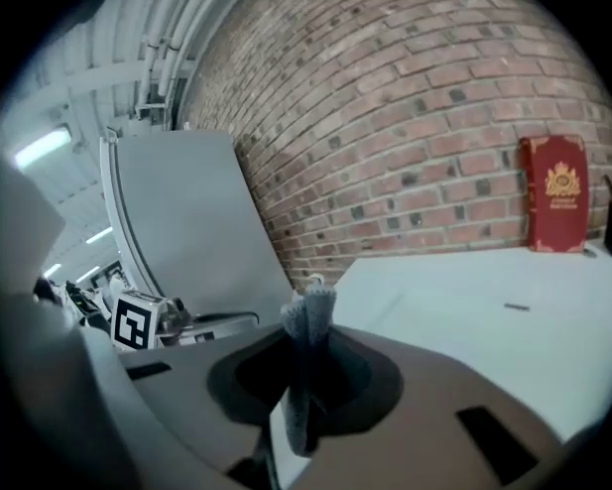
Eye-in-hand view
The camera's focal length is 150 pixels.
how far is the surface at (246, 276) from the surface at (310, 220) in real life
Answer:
35.7cm
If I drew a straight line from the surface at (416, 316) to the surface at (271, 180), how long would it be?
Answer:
69.8cm
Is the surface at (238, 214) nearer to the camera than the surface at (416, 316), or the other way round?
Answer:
the surface at (416, 316)
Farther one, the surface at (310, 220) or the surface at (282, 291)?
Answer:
the surface at (282, 291)
